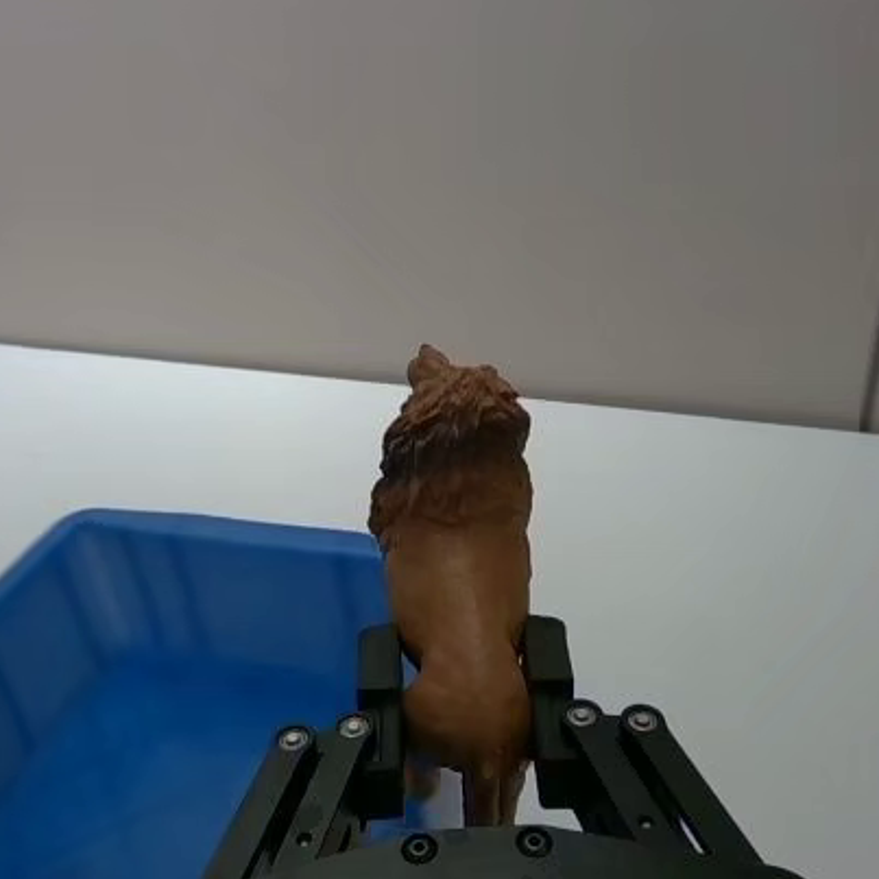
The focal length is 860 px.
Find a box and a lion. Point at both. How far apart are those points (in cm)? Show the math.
Box: at (3, 692), depth ≈ 32.1 cm
Lion: at (459, 542), depth ≈ 16.7 cm
Gap across the image ≈ 18.5 cm
Depth gap = 32.1 - 16.7 = 15.4 cm
Straight-line distance = √(gap across the image² + depth gap²) = √(18.5² + 15.4²) = 24.1 cm
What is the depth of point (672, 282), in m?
0.500
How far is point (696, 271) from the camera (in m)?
0.491
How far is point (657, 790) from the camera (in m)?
0.135
